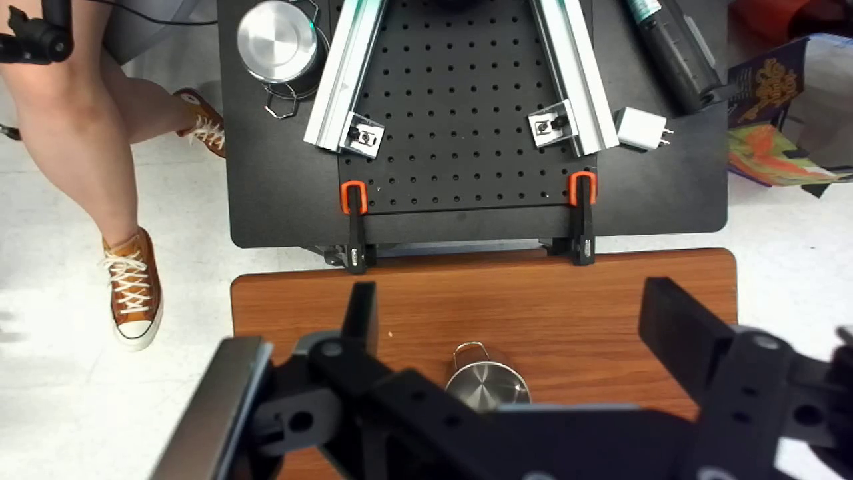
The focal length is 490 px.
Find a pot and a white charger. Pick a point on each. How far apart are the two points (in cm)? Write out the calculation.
Pot: at (486, 386), depth ≈ 57.2 cm
White charger: at (642, 129), depth ≈ 56.4 cm
Offset across the image ≈ 34.8 cm
Depth offset = 57.2 − 56.4 = 0.8 cm
Distance = √(offset across the image² + depth offset²) = √(34.8² + 0.8²) = 34.8 cm
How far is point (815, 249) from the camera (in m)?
1.336
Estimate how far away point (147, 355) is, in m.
1.463
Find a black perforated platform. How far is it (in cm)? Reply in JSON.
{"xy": [460, 113], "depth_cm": 57.9}
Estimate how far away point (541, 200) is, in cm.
58.1
